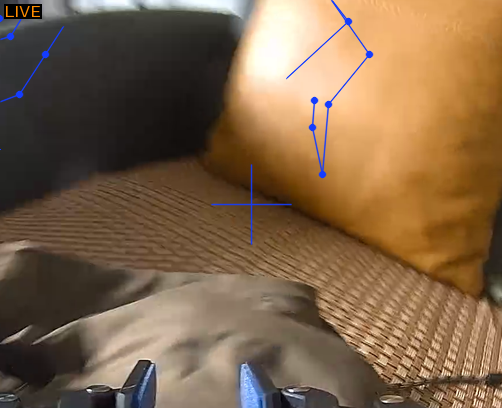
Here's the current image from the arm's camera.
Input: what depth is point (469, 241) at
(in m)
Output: 0.49
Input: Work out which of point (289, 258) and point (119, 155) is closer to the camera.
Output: point (289, 258)
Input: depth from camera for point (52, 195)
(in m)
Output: 0.55
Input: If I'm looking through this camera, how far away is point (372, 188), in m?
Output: 0.52
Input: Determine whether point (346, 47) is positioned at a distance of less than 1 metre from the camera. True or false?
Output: True.
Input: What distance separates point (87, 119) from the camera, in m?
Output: 0.58
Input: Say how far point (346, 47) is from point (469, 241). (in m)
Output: 0.29
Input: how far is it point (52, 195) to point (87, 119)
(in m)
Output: 0.12
